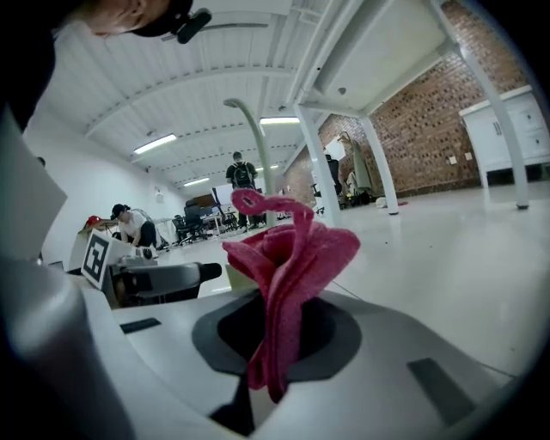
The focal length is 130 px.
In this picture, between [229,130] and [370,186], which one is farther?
[229,130]

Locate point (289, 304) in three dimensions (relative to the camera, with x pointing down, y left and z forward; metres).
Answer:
(0.056, -0.007, 0.078)

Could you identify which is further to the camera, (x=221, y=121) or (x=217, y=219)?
(x=217, y=219)

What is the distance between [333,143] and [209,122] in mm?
3155

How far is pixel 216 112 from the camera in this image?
7.947 ft

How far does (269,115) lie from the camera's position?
302.3 centimetres

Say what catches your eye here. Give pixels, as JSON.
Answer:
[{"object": "red cloth", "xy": [288, 258]}]

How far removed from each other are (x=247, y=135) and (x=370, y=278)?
4.681 meters

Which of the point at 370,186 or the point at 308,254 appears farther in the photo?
the point at 370,186

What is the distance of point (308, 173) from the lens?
4700 millimetres

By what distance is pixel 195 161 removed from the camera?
4246 mm

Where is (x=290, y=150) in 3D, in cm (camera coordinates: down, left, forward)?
(-305.1, -51.5, 525.7)

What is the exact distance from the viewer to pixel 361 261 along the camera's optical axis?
27.7 cm

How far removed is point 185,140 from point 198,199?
14.508 feet

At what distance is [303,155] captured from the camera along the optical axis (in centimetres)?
465.6

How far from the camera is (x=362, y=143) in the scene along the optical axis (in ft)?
7.315

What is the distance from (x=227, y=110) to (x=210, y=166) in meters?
3.024

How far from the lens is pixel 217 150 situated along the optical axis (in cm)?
407.8
